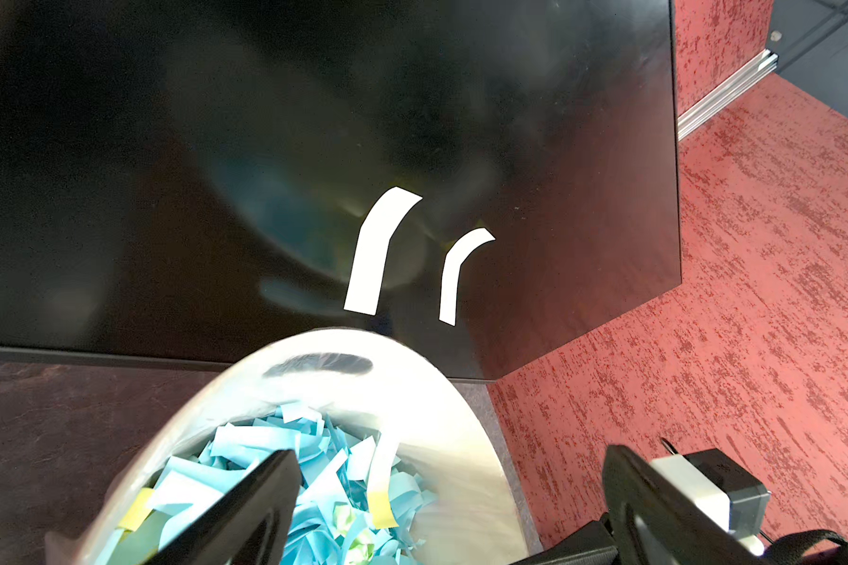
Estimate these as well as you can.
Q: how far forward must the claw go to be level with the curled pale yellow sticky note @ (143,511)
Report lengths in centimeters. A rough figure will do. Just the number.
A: 5
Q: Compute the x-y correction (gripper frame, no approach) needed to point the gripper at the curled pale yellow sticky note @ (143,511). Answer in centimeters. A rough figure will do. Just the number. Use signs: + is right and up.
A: -18, -11
